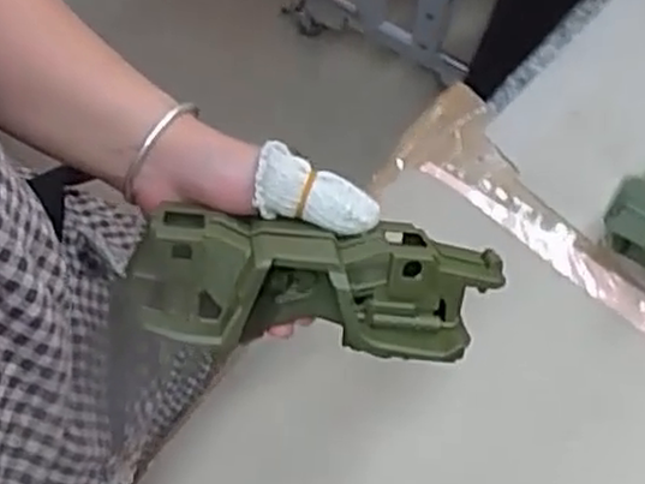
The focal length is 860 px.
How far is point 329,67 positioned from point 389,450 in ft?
3.503

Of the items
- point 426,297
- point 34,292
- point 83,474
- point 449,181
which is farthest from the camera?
point 449,181

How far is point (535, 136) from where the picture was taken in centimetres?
69.4

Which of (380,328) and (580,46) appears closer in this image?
(380,328)

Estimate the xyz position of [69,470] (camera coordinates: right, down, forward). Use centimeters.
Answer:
(-14.1, 12.7, 47.2)

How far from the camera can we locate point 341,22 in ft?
4.879

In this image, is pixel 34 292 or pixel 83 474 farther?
pixel 83 474

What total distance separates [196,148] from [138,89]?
4.0 cm

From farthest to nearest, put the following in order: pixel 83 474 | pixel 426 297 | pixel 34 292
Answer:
1. pixel 83 474
2. pixel 426 297
3. pixel 34 292

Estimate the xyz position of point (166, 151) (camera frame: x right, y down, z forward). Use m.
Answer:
(-0.080, -0.046, 0.443)

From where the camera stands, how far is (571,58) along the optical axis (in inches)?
28.22

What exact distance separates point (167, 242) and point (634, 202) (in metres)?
0.349

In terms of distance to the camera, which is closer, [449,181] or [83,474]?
[83,474]

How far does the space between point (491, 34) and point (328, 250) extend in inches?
46.94

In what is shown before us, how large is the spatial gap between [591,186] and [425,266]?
299mm

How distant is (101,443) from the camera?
497 mm

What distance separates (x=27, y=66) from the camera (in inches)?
16.43

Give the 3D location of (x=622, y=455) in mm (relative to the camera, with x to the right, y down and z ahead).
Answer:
(206, 147, 584)

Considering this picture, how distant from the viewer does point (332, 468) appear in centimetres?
60.1

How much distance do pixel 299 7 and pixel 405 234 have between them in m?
1.133

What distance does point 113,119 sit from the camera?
434 mm

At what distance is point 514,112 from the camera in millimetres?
701

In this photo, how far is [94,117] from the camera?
0.433m
